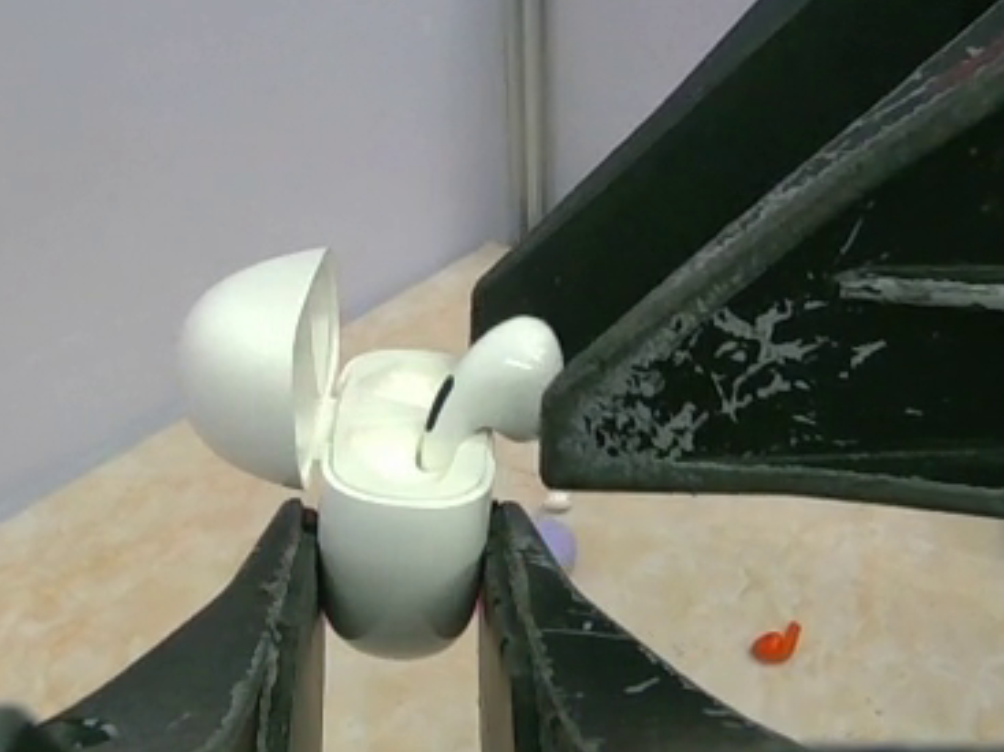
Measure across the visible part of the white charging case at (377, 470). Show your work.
Physical span ≈ 4.8 cm
Edges: (237, 273), (471, 603)
Span in the image = sqrt((471 - 237)^2 + (603 - 273)^2) = 405 px
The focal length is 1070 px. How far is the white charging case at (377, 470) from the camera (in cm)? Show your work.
Distance from the camera = focal length * physical span / span in the image = 1070 * 4.8 / 405 = 12.7 cm
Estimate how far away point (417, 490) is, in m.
0.118
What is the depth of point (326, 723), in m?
0.516
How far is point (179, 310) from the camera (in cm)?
75.4
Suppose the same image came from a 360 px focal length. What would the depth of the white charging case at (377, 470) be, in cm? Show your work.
Distance from the camera = focal length * physical span / span in the image = 360 * 4.8 / 405 = 4.3 cm
